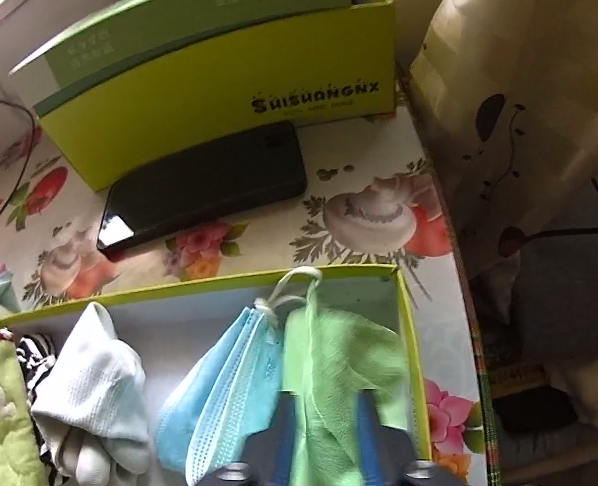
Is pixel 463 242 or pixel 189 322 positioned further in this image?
pixel 463 242

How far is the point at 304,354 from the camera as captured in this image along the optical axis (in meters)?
0.136

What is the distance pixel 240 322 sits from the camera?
15.7 cm

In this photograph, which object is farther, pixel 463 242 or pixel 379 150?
pixel 463 242

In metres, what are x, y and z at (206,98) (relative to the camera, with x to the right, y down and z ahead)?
(-0.068, -0.108, 0.242)

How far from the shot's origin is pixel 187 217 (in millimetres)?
236

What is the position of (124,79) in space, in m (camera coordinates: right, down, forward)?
(-0.122, -0.121, 0.213)

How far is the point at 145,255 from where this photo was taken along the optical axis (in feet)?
0.773

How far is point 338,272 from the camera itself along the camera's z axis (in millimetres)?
160

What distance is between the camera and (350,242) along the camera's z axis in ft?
0.683

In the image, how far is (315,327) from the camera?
0.463ft

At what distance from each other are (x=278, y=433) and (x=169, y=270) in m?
0.159

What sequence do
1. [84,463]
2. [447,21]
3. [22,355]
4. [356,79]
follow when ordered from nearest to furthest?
[84,463] → [22,355] → [447,21] → [356,79]

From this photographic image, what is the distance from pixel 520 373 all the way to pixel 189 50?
507 millimetres

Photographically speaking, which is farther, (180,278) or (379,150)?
(379,150)

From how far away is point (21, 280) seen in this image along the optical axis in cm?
26.0

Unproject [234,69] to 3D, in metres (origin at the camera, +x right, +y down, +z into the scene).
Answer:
(-0.046, -0.123, 0.226)

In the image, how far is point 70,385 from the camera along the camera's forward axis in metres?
0.127

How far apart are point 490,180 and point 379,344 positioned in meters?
0.232

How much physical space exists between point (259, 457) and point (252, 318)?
3.15 inches

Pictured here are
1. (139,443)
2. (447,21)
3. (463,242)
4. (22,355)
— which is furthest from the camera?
(463,242)

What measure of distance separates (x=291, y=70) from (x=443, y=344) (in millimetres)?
203
